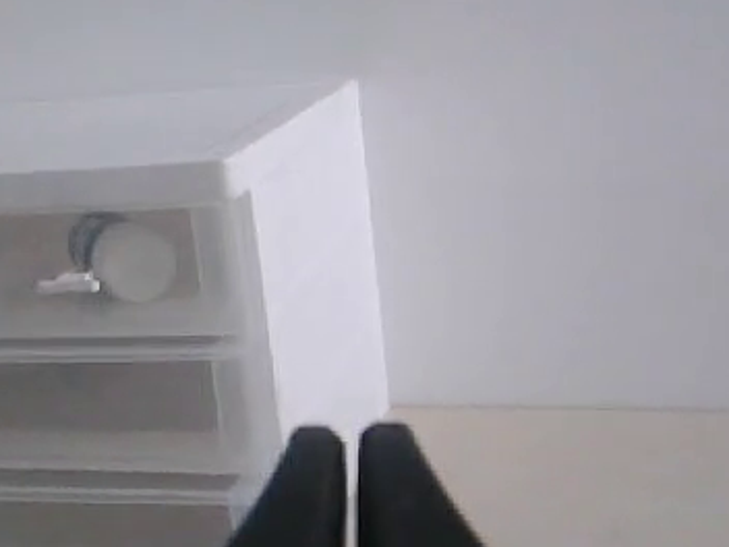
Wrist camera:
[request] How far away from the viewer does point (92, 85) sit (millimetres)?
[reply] Its depth is about 707 millimetres.
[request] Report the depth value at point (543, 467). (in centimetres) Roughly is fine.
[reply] Roughly 64 centimetres from the viewpoint.
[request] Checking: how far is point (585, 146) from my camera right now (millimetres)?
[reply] About 644 millimetres from the camera.
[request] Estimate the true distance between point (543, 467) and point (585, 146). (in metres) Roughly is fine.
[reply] roughly 0.20 metres
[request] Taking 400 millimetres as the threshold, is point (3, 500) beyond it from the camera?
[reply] yes
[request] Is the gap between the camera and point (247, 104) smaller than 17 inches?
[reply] no
